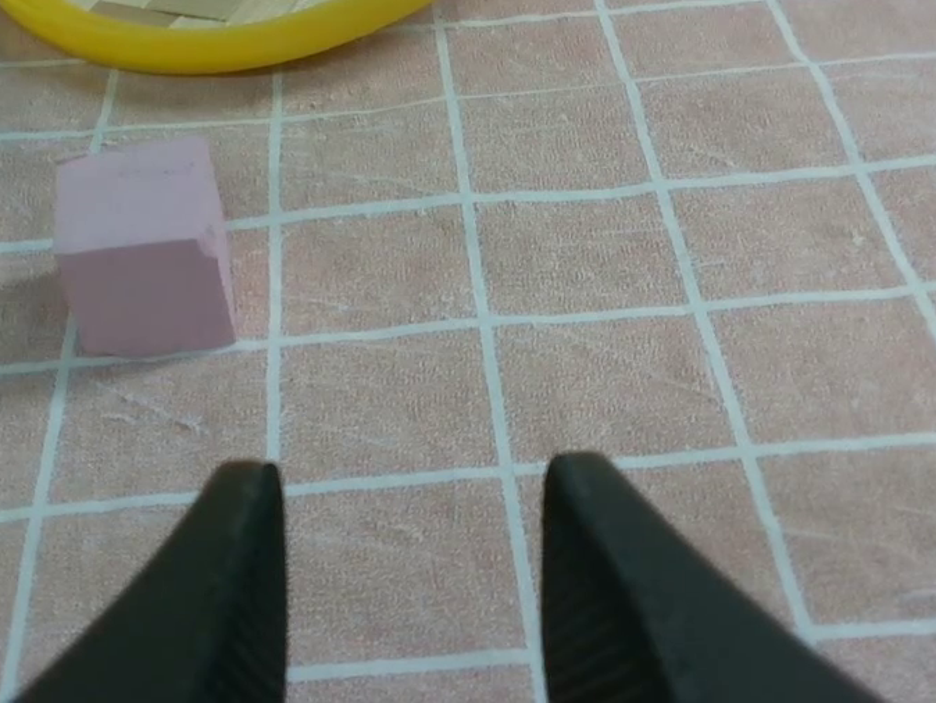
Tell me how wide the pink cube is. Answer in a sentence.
It measures about 3.5 cm.
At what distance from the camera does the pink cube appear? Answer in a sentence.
The pink cube sits about 26.3 cm away.
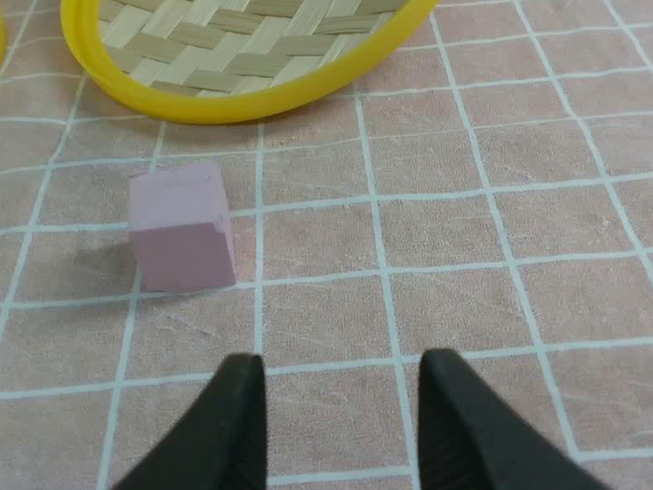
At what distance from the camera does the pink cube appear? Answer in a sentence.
The pink cube sits about 26.9 cm away.
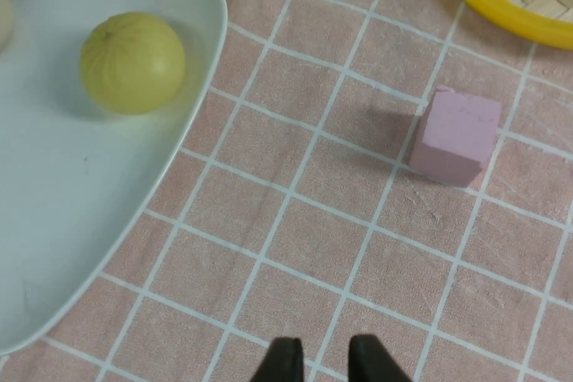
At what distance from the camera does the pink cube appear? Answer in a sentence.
The pink cube sits about 27.8 cm away.
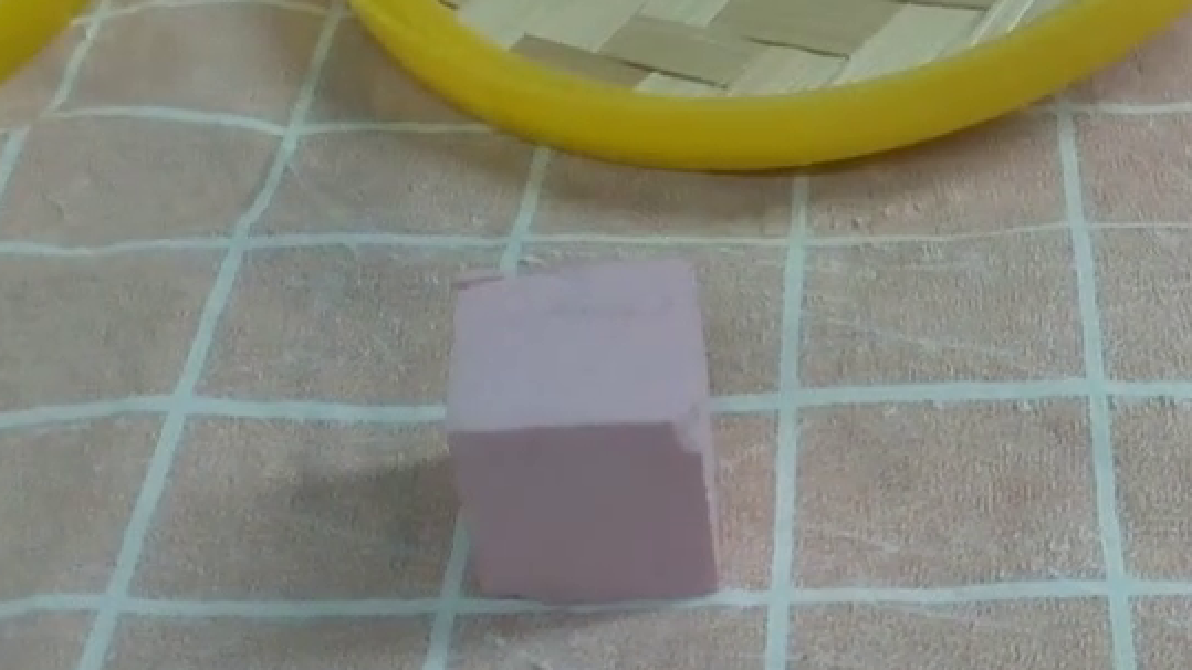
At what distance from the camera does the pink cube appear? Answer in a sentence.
The pink cube sits about 26.8 cm away.
